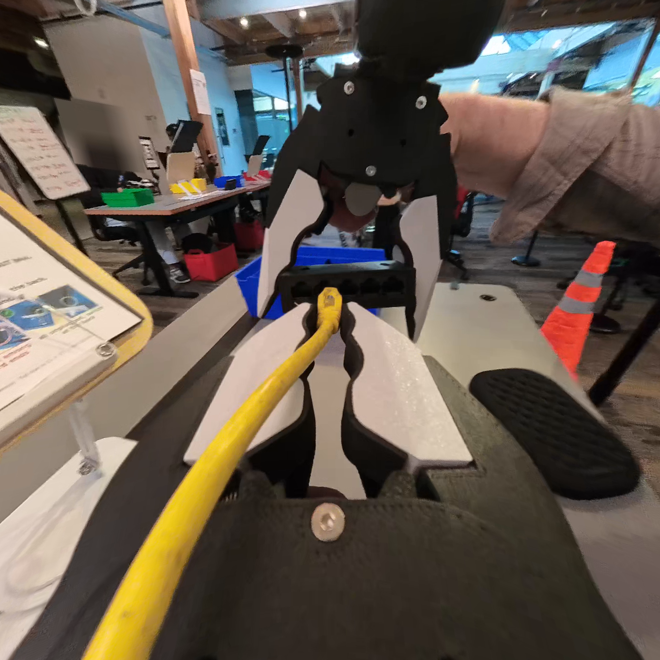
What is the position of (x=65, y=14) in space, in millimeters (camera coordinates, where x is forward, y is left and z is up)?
(4509, 4313, 5131)

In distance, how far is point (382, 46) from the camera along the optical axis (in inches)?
3.53

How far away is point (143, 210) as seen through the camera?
1992 millimetres

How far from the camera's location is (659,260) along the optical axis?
201.2 cm

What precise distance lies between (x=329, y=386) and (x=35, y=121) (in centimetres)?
168.5

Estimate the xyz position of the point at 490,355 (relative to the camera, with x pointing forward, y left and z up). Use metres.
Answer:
(0.483, -0.280, -0.044)

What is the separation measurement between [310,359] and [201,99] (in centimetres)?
496.7

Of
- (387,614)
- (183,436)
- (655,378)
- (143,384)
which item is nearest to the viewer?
(387,614)

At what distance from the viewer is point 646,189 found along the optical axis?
215 millimetres

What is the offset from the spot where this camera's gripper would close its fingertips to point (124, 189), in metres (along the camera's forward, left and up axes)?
(2.126, 1.683, 1.140)

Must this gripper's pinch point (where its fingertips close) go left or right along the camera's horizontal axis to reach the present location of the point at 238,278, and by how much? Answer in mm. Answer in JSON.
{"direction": "left", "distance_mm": 190}

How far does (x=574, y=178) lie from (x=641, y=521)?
328 millimetres

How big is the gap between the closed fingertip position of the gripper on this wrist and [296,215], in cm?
7.3

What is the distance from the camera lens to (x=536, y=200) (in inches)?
9.34

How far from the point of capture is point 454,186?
0.170m

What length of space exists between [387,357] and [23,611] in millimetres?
374

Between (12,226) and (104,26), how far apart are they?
7621 mm

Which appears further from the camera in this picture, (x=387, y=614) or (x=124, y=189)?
(x=124, y=189)

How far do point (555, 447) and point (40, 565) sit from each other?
52.7 centimetres

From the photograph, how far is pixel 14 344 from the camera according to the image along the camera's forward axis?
0.686 feet

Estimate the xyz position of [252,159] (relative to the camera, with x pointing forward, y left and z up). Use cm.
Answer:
(322.0, 89.7, 198.1)

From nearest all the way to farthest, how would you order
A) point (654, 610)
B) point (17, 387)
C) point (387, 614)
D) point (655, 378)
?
point (387, 614) → point (17, 387) → point (654, 610) → point (655, 378)

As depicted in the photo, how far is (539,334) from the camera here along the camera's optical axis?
529 mm

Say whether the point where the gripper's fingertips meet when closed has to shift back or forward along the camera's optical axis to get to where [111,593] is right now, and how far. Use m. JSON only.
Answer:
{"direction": "back", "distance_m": 0.101}

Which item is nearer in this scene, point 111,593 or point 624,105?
point 111,593

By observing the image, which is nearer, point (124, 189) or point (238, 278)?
point (238, 278)

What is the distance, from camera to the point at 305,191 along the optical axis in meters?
0.171
